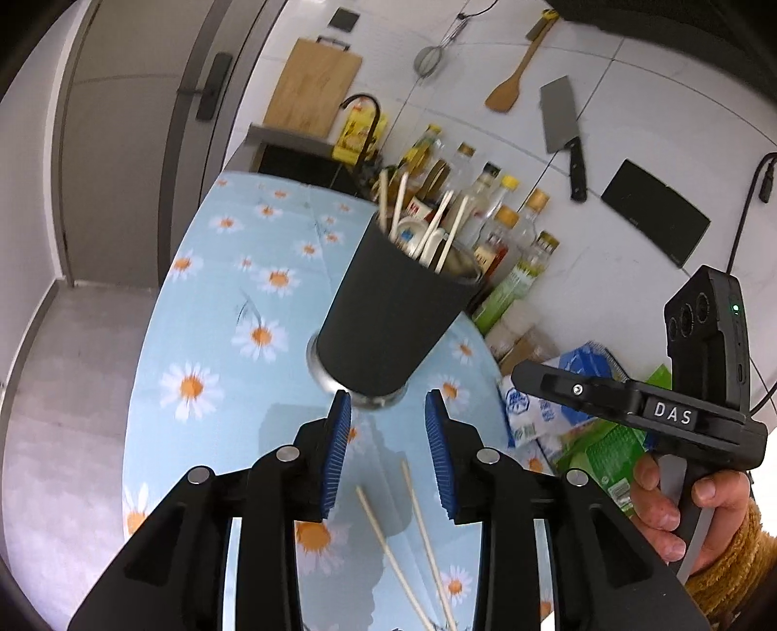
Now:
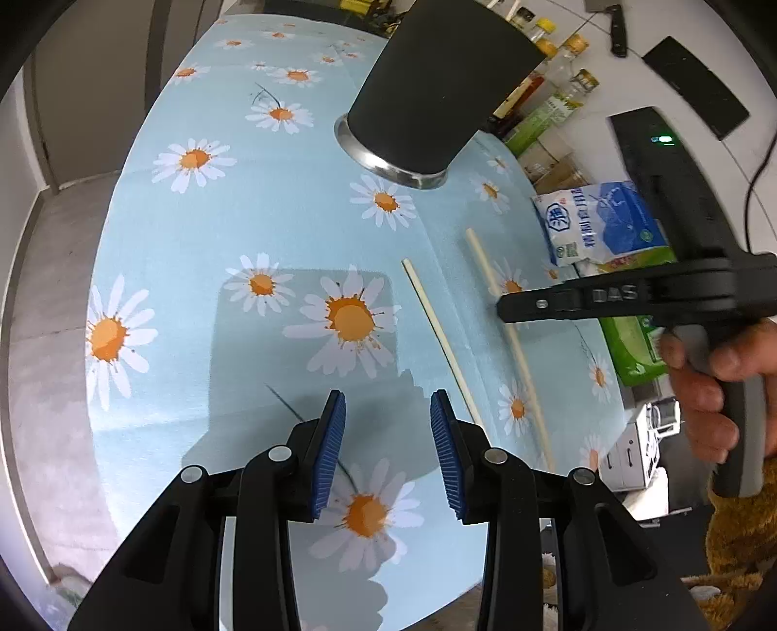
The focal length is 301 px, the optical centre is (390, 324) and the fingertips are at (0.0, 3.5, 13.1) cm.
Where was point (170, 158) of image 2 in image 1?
[172, 382]
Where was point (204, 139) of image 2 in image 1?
[198, 363]
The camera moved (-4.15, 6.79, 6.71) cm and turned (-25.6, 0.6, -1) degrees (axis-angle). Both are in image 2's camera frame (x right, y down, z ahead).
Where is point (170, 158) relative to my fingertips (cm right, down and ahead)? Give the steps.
Same point in image 1: (172, 382)
Lens distortion: too large to triangulate
Estimated depth ≈ 14.4 cm
Right of the camera ≈ -15.5 cm
Down from the camera ≈ -11.7 cm
From the fingertips = (right, down, depth) - fingertips = (-15.5, -11.7, 14.4) - (0.0, 3.5, 13.1) = (-15.5, -15.2, 1.3) cm
Between the fingers? no
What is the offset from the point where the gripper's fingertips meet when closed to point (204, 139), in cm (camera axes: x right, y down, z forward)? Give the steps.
Same point in image 1: (198, 363)
Lens distortion: too large to triangulate
Estimated depth ≈ 16.2 cm
Right of the camera ≈ -14.1 cm
Down from the camera ≈ -14.1 cm
From the fingertips = (right, down, depth) - fingertips = (-14.1, -14.1, 16.2) - (0.0, 3.5, 13.1) = (-14.1, -17.6, 3.1) cm
Between the fingers? no
